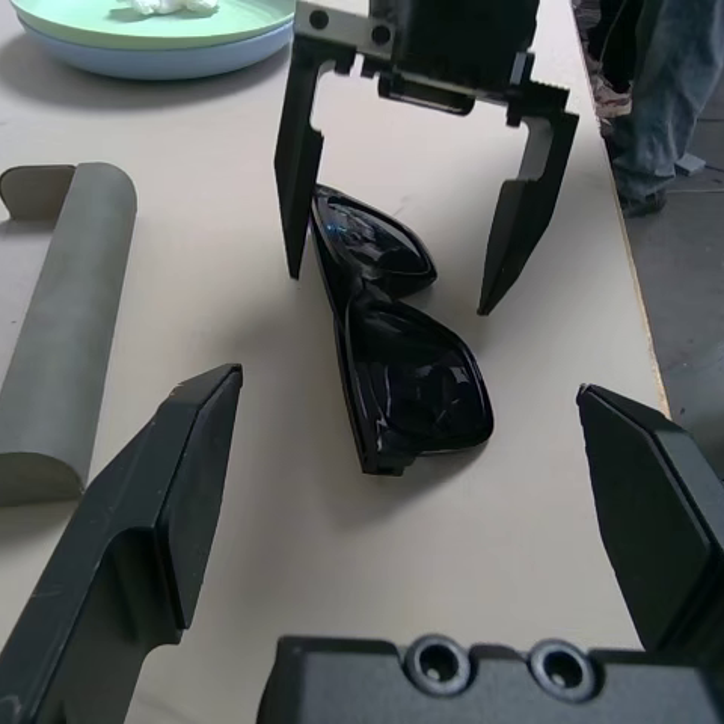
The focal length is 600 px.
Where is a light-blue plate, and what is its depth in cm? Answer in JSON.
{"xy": [183, 64], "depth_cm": 37.0}
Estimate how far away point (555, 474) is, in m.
0.200
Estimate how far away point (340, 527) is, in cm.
18.4
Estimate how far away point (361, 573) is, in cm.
17.4
